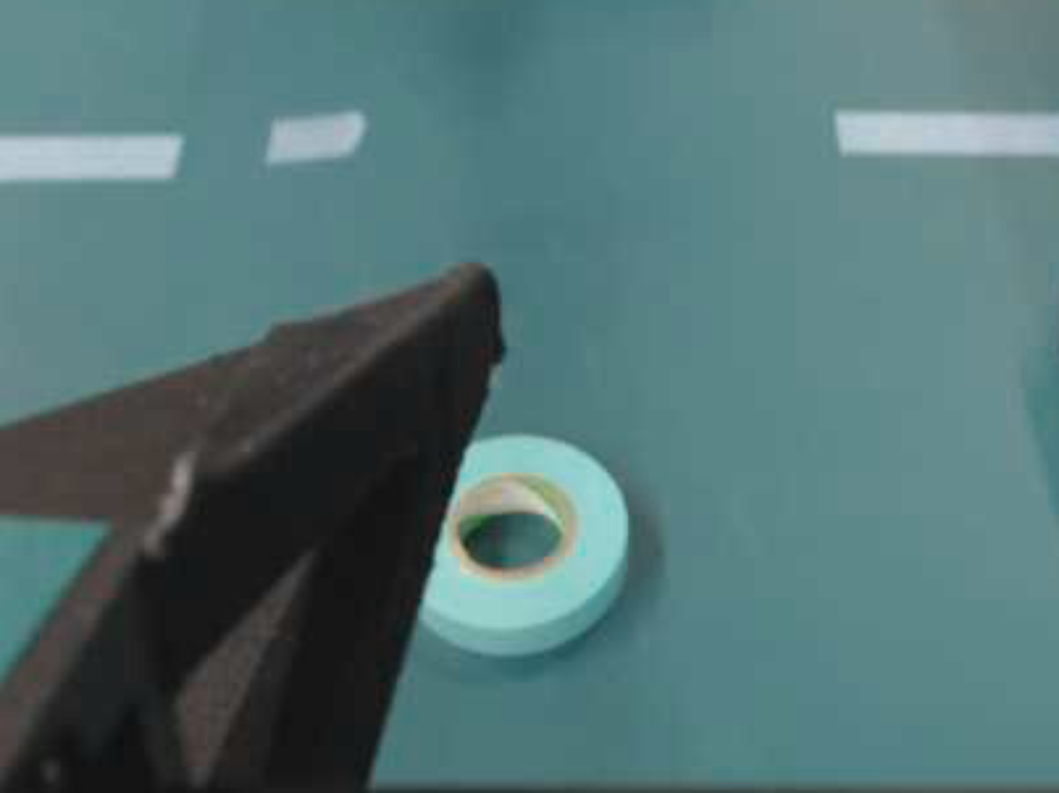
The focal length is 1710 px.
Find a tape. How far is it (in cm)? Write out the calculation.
Location: (495, 613)
Endpoints: (500, 656), (566, 445)
Span in the image = sqrt((566 - 500)^2 + (656 - 445)^2) = 221 px
Physical span: about 5.3 cm
Depth = focal length * physical span / span in the image = 1710 * 5.3 / 221 = 41.0 cm
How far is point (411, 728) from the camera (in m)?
0.37
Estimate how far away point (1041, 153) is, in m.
0.51
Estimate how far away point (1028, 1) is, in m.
0.56
